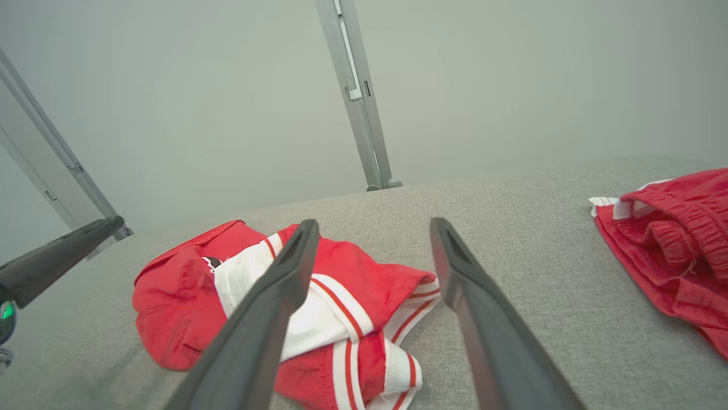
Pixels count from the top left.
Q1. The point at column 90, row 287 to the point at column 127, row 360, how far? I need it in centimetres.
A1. 23.0 cm

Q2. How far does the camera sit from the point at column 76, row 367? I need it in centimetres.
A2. 26.7 cm

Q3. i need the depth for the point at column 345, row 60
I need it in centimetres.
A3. 61.4 cm

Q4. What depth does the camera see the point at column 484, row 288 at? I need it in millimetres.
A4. 76 mm

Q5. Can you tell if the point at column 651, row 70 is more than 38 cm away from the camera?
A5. yes

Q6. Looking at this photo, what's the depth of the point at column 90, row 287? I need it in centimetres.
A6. 39.9 cm

